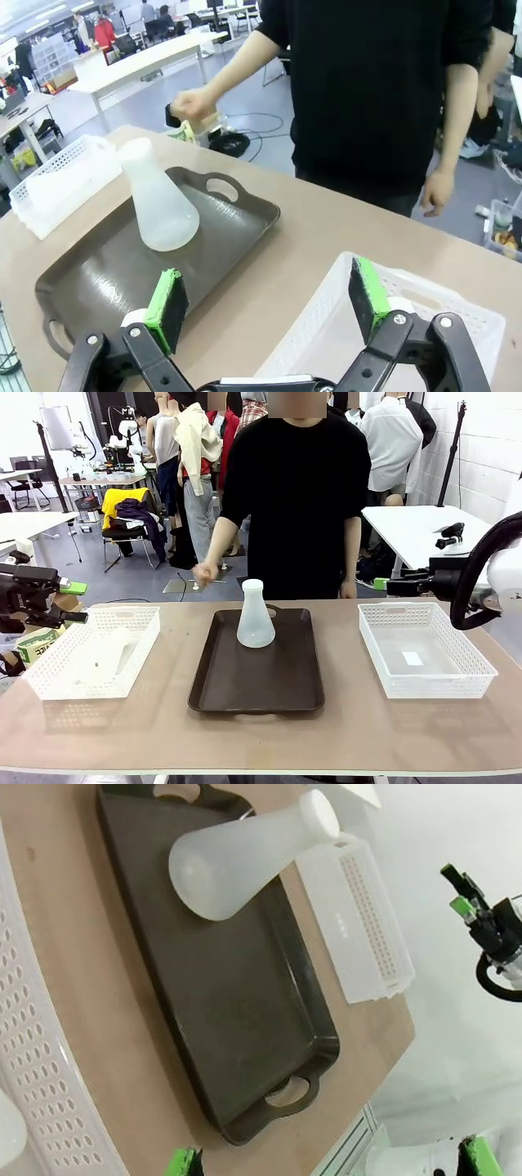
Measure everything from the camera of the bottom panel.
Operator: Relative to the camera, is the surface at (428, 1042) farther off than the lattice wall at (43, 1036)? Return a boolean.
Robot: true
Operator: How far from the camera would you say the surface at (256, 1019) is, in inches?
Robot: 21.4 inches
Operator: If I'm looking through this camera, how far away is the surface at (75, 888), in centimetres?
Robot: 38.5 centimetres
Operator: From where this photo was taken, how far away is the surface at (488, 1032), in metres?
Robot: 1.547 metres
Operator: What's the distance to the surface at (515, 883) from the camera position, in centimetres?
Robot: 136.9 centimetres
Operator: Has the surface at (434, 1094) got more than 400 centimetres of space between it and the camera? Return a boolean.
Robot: false
